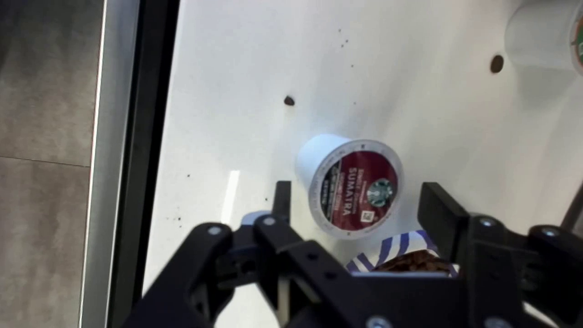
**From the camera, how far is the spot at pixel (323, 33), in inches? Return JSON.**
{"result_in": 7.0}

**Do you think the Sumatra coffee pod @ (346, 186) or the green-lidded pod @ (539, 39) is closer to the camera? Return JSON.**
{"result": "Sumatra coffee pod"}

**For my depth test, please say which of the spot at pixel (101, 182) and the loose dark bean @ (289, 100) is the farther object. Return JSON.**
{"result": "spot at pixel (101, 182)"}

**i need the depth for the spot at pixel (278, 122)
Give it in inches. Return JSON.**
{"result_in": 7.3}

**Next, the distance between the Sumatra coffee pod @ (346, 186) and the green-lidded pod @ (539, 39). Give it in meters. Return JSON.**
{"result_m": 0.139}

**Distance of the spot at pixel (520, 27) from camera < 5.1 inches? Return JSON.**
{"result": false}

